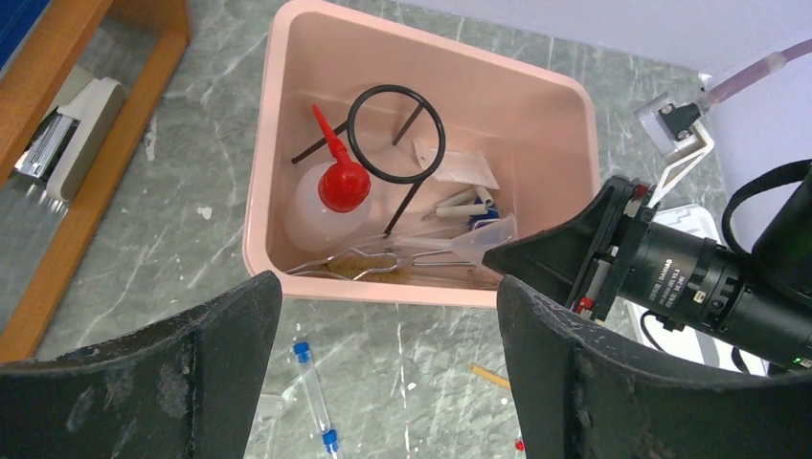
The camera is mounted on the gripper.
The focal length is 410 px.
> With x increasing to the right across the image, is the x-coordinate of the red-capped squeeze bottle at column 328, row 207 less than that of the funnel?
yes
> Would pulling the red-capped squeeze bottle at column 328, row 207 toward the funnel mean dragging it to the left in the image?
no
